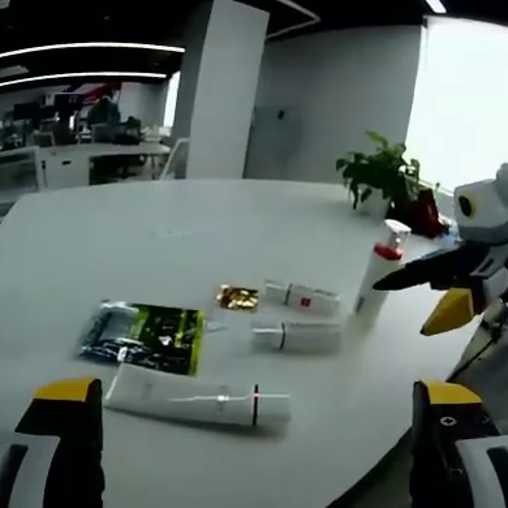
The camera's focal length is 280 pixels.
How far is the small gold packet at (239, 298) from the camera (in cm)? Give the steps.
Actual size ≈ 6.2 cm
Edges: (218, 295), (256, 301)
Size in pixels = √((256 - 218)² + (301 - 295)²) = 38 px
Depth = focal length · actual size / size in pixels = 280 · 6.2 / 38 = 45.7 cm
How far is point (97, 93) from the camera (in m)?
4.32
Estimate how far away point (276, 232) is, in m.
0.73
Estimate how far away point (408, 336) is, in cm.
39.8
